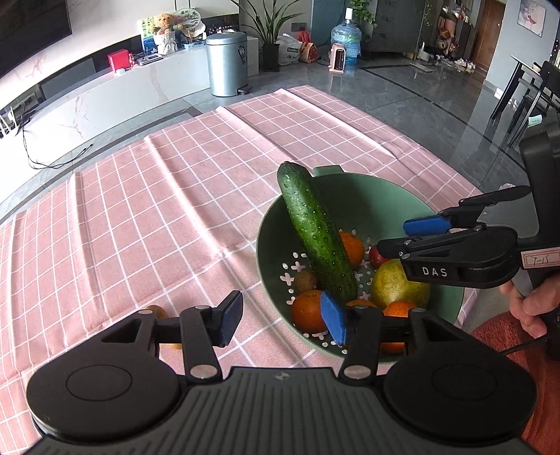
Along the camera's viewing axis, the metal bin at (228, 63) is 50.2 inches out.
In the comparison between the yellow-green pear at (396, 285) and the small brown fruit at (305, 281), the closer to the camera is the yellow-green pear.
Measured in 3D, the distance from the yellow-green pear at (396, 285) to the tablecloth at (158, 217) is 12.0 inches.
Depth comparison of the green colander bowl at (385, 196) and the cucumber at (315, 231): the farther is the green colander bowl.
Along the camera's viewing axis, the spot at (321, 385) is 2.2 inches out.
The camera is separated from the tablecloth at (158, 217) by 13.1 inches.
